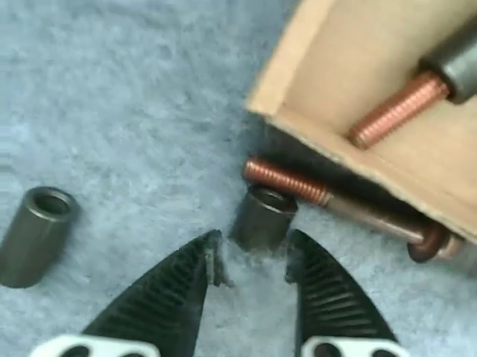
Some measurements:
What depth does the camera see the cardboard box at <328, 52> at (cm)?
About 10.1 centimeters
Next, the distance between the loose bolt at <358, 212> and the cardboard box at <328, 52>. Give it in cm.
About 5.1 centimeters
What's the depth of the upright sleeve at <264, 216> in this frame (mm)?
About 108 millimeters
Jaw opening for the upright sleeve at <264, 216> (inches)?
About 0.7 inches
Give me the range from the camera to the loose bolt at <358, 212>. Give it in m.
About 0.110 meters
